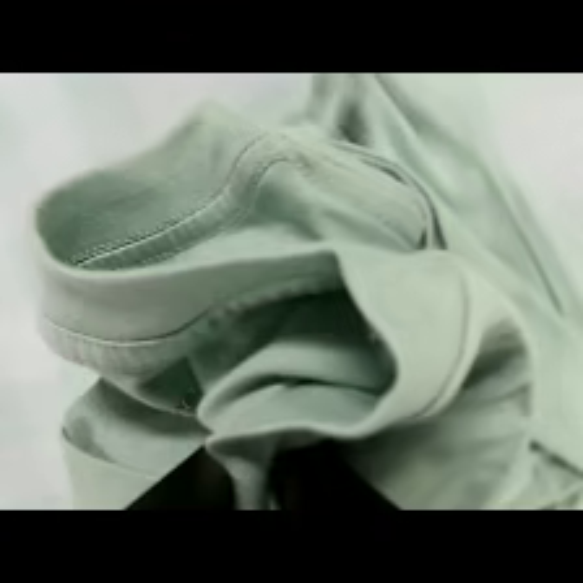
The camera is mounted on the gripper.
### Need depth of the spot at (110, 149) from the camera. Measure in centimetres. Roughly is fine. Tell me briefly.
Its depth is about 35 cm.

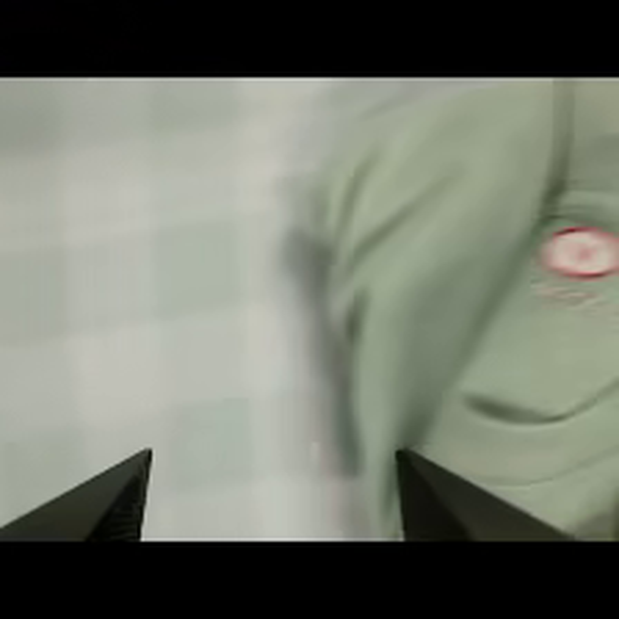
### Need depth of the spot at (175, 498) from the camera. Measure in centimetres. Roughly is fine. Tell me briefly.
Its depth is about 31 cm.

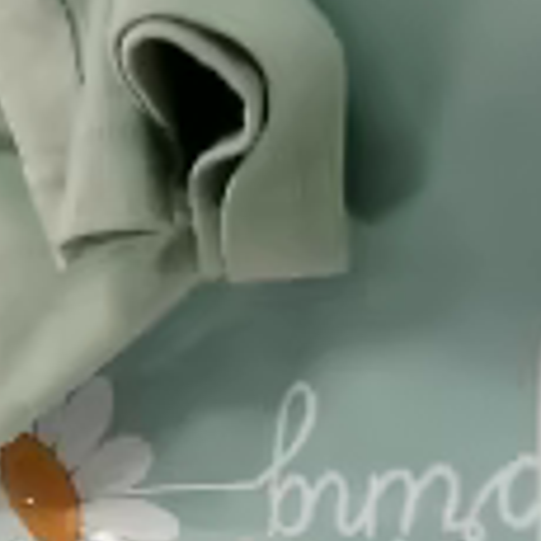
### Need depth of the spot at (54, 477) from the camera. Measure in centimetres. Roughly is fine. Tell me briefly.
Its depth is about 32 cm.

